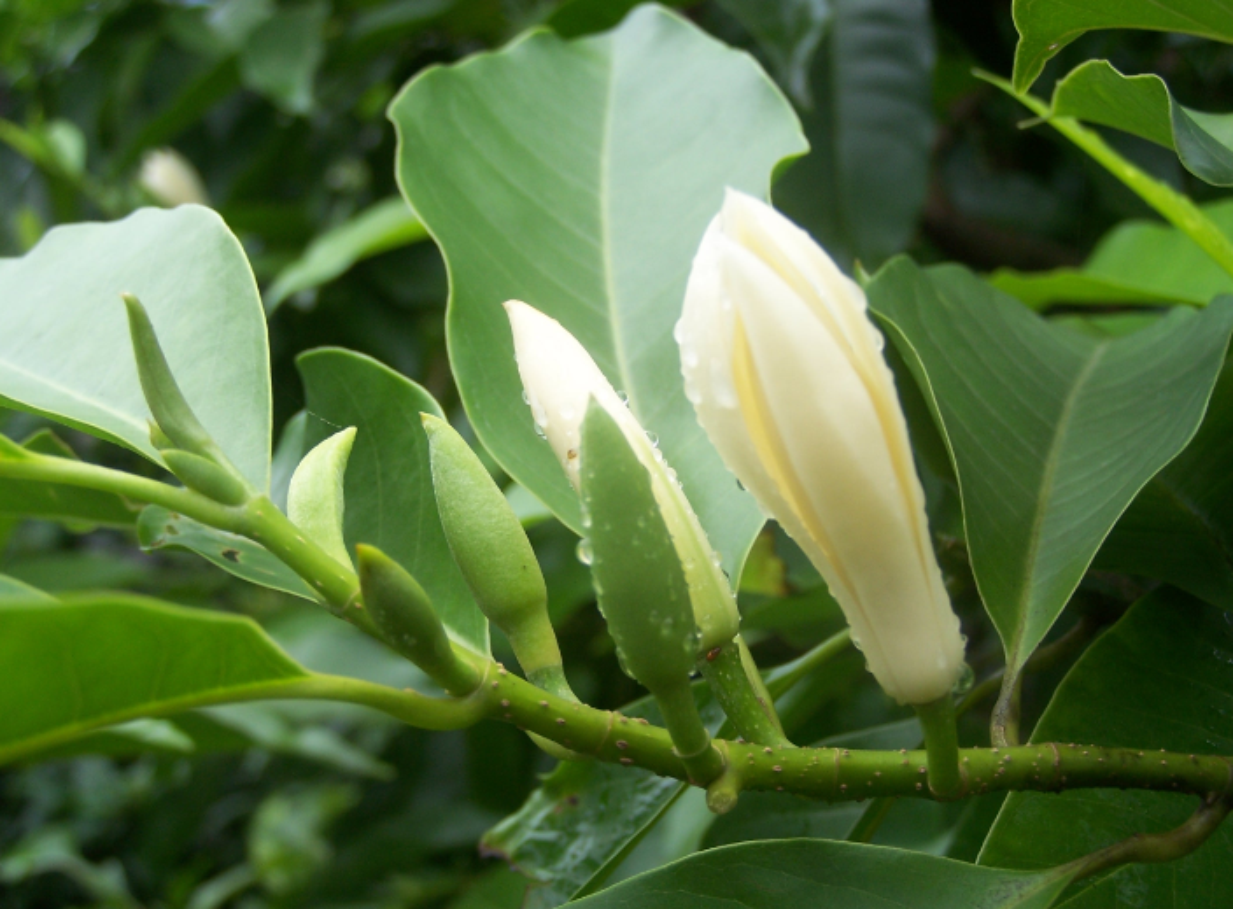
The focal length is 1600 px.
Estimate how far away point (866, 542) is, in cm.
13.7
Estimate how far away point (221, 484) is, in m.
0.138
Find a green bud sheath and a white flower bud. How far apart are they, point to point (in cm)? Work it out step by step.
Green bud sheath: at (643, 585), depth ≈ 12.6 cm
White flower bud: at (817, 435), depth ≈ 13.3 cm
Difference in the image plane ≈ 1.9 cm
Depth difference = 13.3 - 12.6 = 0.7 cm
Distance = sqrt(difference in the image plane^2 + depth difference^2) = sqrt(1.9^2 + 0.7^2) = 2.0 cm
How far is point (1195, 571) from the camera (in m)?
0.165
